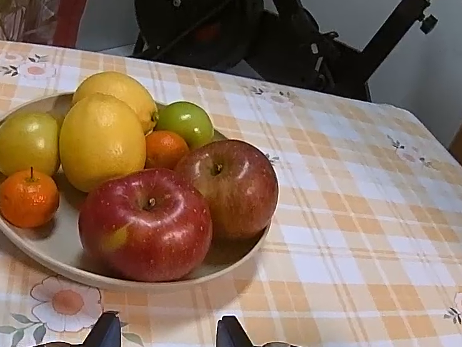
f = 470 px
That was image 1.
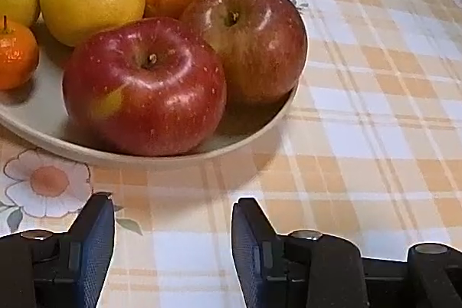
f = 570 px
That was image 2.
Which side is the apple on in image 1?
left

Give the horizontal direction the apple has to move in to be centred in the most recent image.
right

